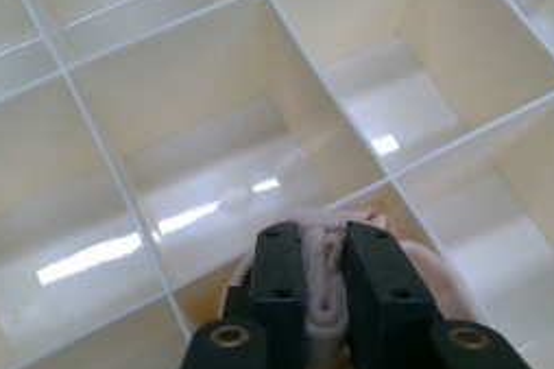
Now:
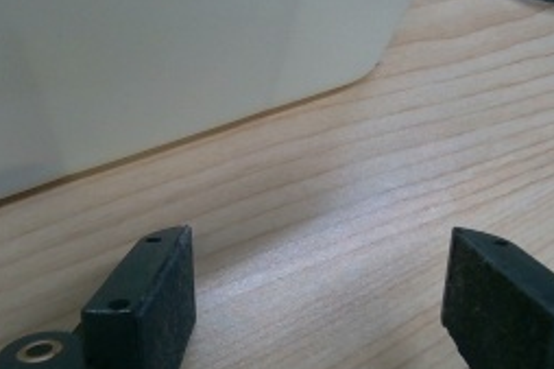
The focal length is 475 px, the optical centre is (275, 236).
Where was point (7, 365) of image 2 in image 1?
on the gripper
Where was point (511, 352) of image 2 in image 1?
on the gripper
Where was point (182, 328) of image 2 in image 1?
on the gripper
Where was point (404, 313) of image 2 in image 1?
out of view
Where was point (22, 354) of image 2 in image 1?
on the gripper
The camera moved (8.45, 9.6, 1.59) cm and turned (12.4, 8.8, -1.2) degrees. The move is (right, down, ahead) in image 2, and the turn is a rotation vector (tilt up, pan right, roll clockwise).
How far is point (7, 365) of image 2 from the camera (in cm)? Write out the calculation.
In image 1: it moves with the camera, so can't triangulate
Depth by eye ≈ 6.2 cm
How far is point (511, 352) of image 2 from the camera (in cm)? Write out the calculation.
In image 1: it moves with the camera, so can't triangulate
Depth by eye ≈ 7.7 cm
